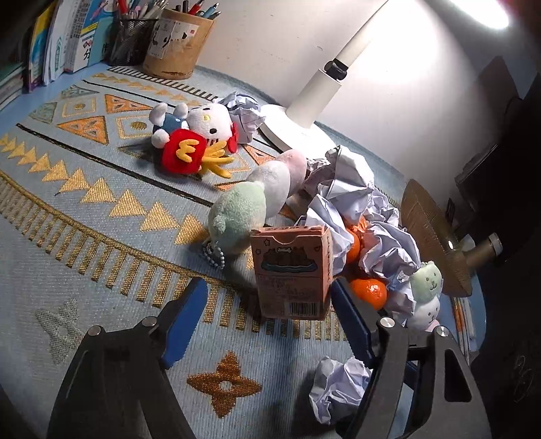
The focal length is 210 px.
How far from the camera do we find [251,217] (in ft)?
0.376

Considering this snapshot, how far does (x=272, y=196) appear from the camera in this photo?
134mm

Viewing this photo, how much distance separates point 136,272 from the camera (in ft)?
0.342

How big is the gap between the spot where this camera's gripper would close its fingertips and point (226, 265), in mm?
30

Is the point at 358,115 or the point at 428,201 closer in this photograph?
the point at 358,115

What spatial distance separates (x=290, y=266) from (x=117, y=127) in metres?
0.207

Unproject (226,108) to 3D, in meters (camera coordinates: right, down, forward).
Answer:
(-0.042, -0.116, 0.180)

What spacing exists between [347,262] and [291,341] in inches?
3.15

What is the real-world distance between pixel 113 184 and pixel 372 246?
0.714 ft

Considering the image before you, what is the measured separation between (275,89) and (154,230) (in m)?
0.345

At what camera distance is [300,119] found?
0.994 feet

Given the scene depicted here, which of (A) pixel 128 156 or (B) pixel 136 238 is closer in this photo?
(B) pixel 136 238

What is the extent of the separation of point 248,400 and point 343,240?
0.122 meters

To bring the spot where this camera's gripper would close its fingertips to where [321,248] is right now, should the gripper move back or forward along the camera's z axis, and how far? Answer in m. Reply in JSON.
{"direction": "back", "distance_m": 0.030}

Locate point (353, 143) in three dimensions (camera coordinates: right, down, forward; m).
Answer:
(0.186, -0.179, 0.402)

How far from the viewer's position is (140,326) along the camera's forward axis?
64 mm

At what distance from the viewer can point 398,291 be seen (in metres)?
0.162

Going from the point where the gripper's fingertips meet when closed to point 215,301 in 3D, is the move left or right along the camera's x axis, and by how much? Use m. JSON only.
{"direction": "left", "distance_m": 0.033}

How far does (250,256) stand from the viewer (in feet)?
0.500

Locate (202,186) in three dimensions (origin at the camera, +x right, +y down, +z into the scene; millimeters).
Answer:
(-55, -33, 166)

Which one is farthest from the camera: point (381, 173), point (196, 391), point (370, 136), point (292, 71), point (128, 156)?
point (381, 173)

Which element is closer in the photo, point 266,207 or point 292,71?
point 266,207

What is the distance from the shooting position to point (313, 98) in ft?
0.890

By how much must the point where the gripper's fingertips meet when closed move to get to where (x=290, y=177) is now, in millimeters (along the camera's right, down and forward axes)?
(17, -71, 22)

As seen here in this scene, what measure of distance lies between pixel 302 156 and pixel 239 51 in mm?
292

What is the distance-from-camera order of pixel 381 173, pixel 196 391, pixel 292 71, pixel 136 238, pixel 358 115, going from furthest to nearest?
1. pixel 381 173
2. pixel 358 115
3. pixel 292 71
4. pixel 136 238
5. pixel 196 391

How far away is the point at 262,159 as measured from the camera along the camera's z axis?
9.01 inches
